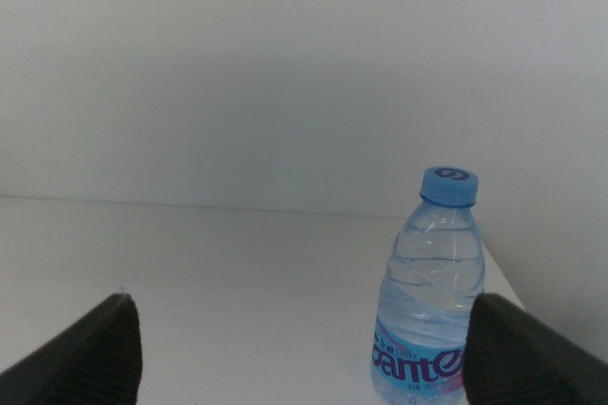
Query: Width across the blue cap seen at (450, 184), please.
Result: Somewhere near 2.9 cm.
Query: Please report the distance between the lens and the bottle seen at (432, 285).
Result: 32.4 cm or so.
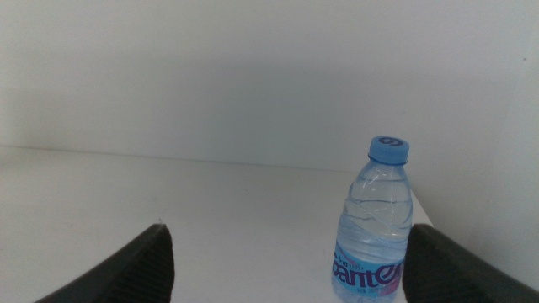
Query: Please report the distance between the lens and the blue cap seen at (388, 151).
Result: 31.1 cm or so.
